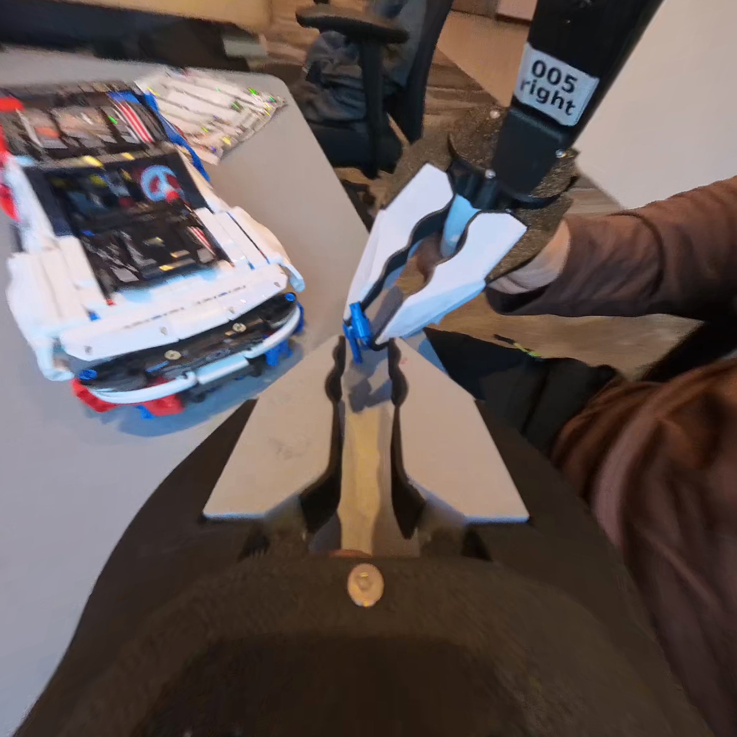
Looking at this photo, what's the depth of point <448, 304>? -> ~15.7 cm
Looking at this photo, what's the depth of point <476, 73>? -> ~305.8 cm
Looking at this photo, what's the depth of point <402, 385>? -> ~10.1 cm
